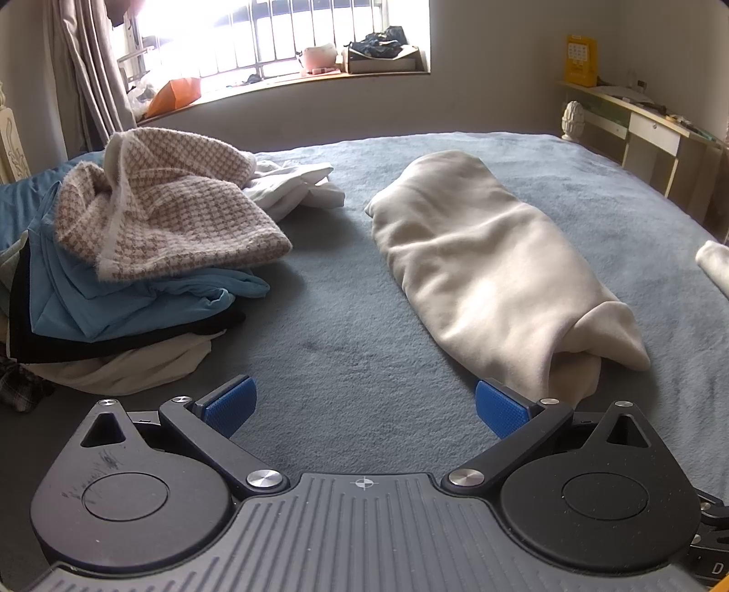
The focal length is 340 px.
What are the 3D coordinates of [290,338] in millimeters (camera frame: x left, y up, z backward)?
(80, -40, -350)

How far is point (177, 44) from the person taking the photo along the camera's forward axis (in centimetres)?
147.0

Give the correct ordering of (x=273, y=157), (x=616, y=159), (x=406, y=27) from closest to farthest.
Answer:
(x=273, y=157), (x=616, y=159), (x=406, y=27)

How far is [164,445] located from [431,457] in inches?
8.44

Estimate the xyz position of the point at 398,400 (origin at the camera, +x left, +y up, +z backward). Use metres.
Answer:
(-0.028, -0.087, -0.288)

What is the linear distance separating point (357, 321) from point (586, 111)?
1674 millimetres

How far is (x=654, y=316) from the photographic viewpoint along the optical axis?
328mm

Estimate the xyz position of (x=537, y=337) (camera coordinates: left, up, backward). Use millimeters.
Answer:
(-125, -27, -228)

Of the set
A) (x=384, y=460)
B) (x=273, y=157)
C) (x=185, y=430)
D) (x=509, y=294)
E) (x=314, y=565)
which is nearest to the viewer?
(x=314, y=565)

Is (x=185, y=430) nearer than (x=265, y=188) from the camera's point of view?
Yes

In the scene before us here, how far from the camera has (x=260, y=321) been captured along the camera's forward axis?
37.2 cm

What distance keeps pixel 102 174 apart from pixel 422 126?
4.701 ft

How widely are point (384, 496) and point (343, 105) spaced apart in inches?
62.75

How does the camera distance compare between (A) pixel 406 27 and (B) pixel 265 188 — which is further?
(A) pixel 406 27

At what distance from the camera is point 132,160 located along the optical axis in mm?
369

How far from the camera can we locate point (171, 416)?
80mm

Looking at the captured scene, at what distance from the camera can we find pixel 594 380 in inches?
10.13

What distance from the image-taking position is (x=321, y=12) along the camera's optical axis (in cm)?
152.8

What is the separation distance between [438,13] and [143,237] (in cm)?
156.1

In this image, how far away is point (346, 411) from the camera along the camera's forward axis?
0.931 feet

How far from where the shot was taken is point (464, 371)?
1.000 ft

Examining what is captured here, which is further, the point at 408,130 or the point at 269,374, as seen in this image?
the point at 408,130

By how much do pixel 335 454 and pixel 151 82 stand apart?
2044 millimetres
